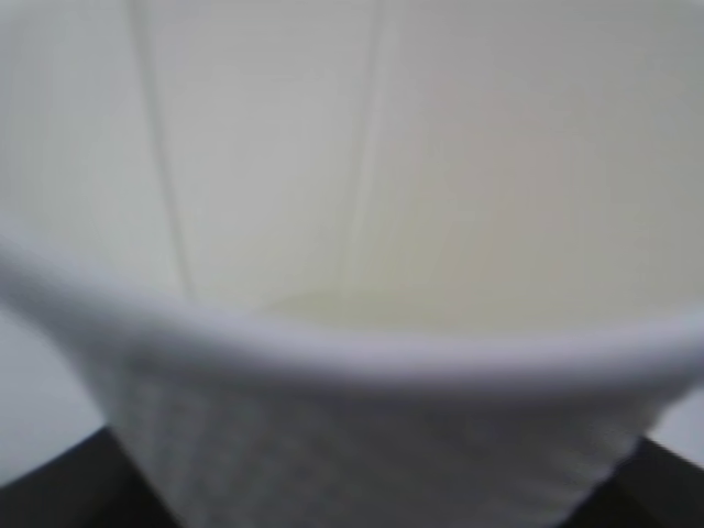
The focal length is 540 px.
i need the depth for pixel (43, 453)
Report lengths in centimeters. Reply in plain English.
That's 19.4cm.
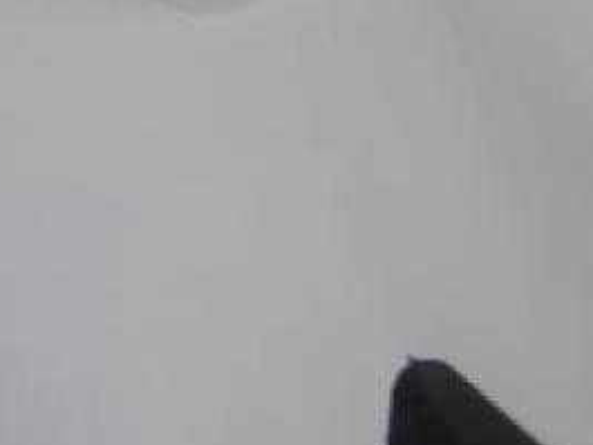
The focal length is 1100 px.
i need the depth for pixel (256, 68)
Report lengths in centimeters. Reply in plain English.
That's 50.7cm.
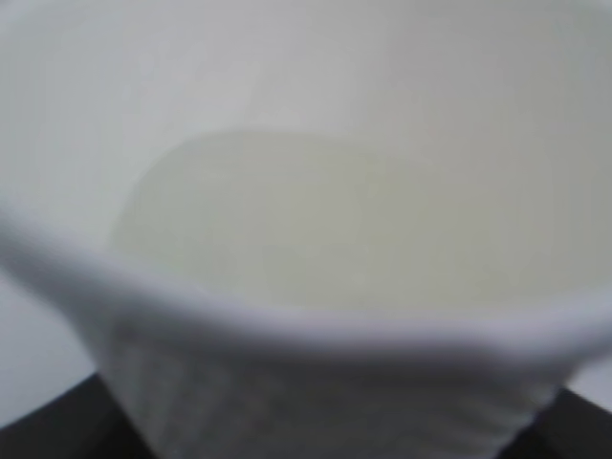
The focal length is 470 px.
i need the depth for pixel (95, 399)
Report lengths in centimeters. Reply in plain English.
That's 7.1cm.
